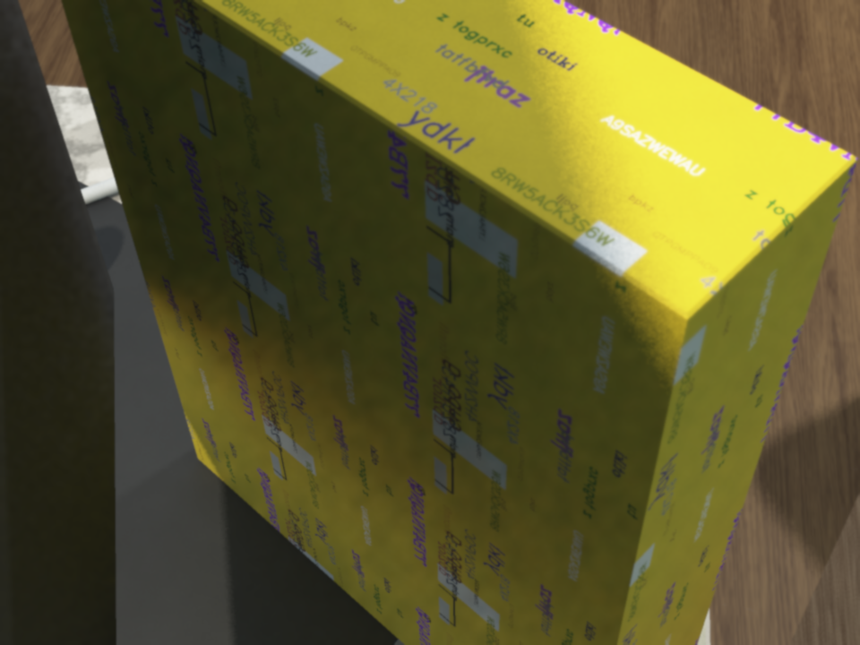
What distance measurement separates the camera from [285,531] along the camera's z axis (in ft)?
1.648

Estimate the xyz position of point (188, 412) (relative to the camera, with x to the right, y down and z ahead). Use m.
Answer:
(-0.096, 0.036, 0.501)

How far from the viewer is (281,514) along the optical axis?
0.492m

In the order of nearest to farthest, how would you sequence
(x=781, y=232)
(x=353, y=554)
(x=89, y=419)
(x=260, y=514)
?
(x=781, y=232) → (x=89, y=419) → (x=353, y=554) → (x=260, y=514)

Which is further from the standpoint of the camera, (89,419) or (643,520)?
(89,419)

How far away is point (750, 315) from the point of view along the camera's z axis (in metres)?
0.261

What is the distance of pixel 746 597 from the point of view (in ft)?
4.254

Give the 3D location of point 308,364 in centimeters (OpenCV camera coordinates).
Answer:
(-3.7, 1.3, 37.9)

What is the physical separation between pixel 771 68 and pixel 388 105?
1.666m

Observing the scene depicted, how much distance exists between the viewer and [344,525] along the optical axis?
0.444 m

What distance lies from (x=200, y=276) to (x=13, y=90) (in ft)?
0.297

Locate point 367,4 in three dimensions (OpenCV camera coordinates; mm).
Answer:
(-14, -74, 292)

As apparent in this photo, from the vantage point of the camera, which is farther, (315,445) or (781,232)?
(315,445)

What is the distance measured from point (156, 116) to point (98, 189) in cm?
28.9

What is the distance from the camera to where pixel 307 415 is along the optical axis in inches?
15.96

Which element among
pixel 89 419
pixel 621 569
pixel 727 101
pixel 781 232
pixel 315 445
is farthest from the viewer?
pixel 315 445

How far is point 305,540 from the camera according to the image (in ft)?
1.605

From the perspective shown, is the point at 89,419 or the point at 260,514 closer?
the point at 89,419

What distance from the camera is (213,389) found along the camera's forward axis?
46.0 cm

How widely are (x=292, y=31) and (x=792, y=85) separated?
1.633 metres

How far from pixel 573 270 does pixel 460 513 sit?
0.133 m

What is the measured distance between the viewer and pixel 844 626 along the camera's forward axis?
93.8 cm

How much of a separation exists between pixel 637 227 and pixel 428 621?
0.234 m
